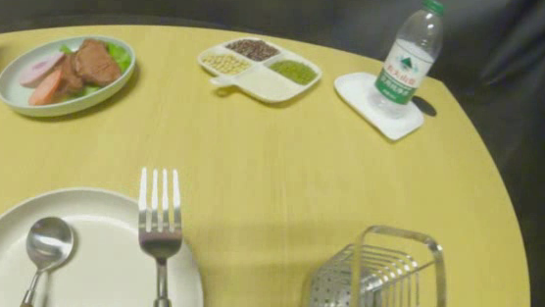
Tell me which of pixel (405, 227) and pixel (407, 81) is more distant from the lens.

Pixel (407, 81).

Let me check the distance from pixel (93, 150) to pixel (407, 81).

43.6 centimetres.

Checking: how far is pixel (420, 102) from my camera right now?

56.3 centimetres.

